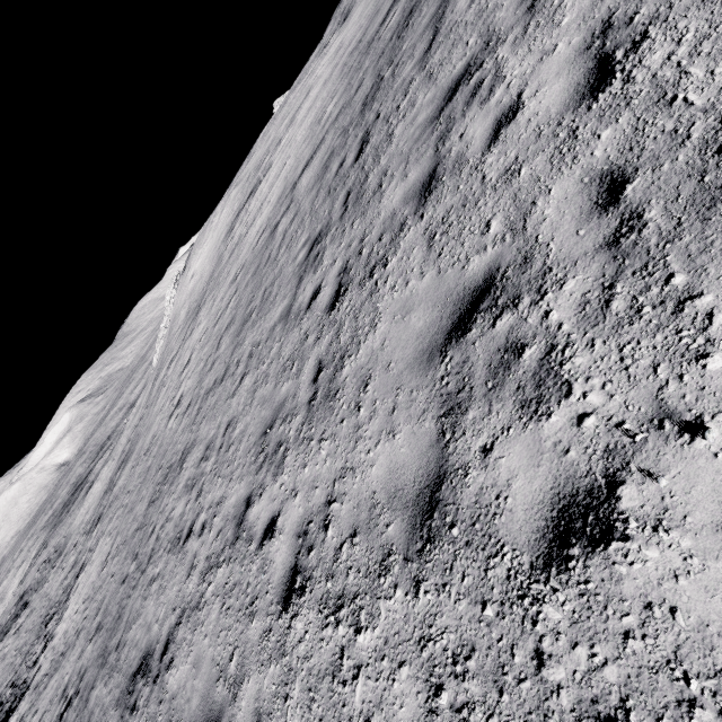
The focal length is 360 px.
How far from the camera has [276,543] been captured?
4.69 metres

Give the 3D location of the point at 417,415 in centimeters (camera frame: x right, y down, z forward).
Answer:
(54, 52, 342)

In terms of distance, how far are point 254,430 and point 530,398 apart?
559cm

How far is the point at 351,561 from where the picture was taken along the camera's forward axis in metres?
3.43

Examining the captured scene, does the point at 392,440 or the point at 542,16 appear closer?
the point at 392,440

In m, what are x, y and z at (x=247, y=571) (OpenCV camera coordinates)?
(-1.59, 2.95, 5.06)

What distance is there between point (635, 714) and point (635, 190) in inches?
117

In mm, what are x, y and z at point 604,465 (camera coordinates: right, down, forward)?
(1376, 591, 2043)

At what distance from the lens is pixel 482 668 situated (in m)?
2.16

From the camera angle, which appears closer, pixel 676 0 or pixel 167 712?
pixel 676 0

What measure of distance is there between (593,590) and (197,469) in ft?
30.5

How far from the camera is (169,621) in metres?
6.89

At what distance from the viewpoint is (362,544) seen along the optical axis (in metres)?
3.38

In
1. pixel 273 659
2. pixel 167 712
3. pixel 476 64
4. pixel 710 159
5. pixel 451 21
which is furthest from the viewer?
pixel 451 21

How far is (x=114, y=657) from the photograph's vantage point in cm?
911

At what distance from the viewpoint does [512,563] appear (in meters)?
2.24

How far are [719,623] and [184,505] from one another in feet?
32.5

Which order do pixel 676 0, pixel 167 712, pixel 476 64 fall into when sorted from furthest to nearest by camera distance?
1. pixel 167 712
2. pixel 476 64
3. pixel 676 0

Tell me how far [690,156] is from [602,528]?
2357mm

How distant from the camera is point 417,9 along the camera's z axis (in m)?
8.99

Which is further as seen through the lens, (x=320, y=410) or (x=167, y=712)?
(x=167, y=712)

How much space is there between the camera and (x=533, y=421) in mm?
2479

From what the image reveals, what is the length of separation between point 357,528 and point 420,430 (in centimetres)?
118
